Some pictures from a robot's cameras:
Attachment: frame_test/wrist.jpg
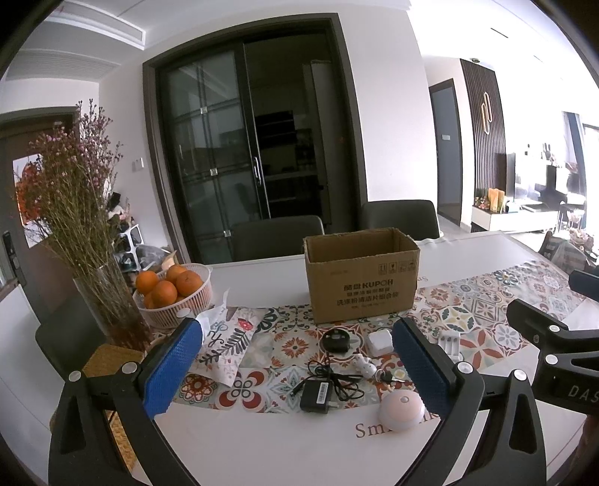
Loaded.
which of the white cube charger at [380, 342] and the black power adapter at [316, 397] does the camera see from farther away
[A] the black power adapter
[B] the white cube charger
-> [B] the white cube charger
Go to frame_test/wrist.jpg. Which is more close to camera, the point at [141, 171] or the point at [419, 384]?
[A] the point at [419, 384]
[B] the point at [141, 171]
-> [A] the point at [419, 384]
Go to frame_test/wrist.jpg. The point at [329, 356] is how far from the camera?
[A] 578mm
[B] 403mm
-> [B] 403mm
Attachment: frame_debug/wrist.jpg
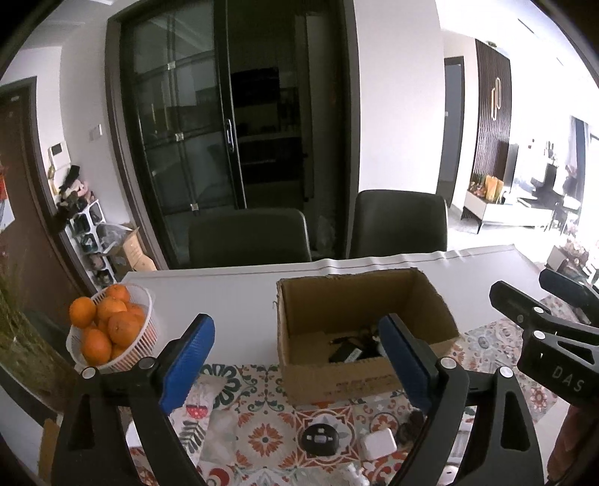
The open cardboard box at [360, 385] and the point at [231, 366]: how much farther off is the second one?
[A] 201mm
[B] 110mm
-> [B] 110mm
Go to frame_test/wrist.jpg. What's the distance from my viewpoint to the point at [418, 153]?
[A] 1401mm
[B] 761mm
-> [A] 1401mm
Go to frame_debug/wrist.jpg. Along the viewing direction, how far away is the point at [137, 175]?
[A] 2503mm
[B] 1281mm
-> [B] 1281mm
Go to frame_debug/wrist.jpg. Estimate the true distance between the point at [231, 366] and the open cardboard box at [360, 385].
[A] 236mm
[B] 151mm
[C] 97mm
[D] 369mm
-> [A] 236mm
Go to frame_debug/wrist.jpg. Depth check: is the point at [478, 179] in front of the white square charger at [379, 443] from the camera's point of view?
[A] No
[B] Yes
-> [A] No
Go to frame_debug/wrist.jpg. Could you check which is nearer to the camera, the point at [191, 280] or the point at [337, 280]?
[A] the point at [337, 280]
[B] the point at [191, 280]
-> [A] the point at [337, 280]
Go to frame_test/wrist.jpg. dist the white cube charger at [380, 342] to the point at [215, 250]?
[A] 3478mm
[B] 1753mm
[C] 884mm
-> [B] 1753mm
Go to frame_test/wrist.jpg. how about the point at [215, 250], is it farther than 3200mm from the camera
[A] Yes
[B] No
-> [B] No
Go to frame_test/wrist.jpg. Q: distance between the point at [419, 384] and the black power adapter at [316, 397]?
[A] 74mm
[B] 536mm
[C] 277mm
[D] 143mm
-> [C] 277mm
